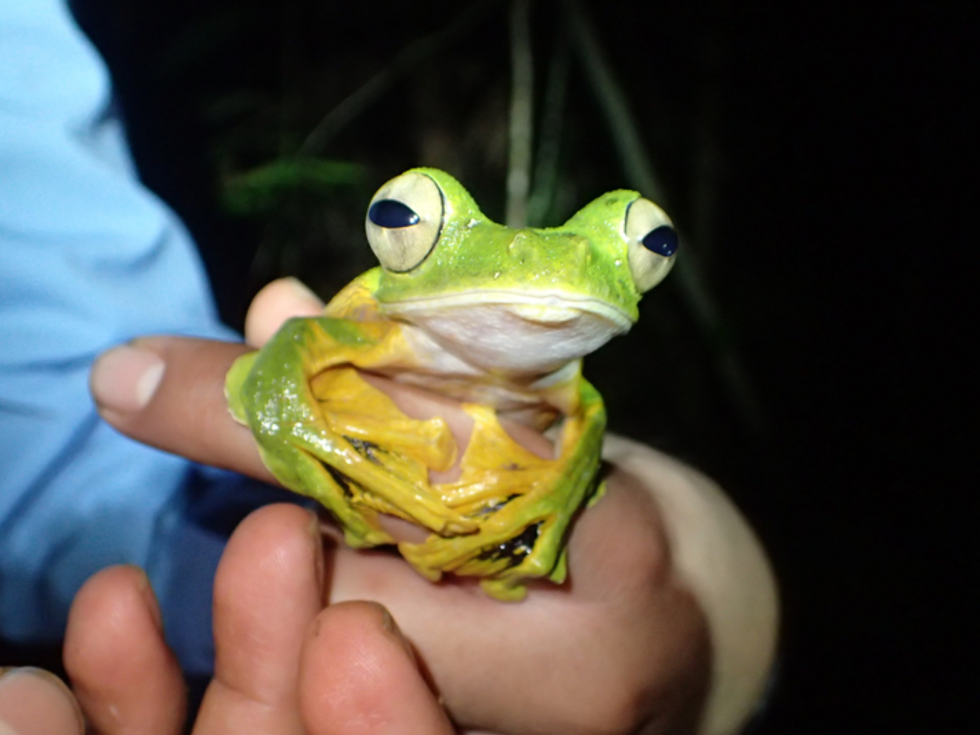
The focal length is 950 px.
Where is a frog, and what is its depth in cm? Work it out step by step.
Location: (470, 358)
Opposite edges: (337, 519), (618, 193)
Size in the image = √((618 - 337)² + (519 - 193)²) = 430 px
Physical size ≈ 6.0 cm
Distance = focal length × physical size / size in the image = 950 × 6.0 / 430 = 13.3 cm
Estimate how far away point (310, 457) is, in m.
0.129
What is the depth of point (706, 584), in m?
0.179
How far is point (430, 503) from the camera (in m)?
0.132
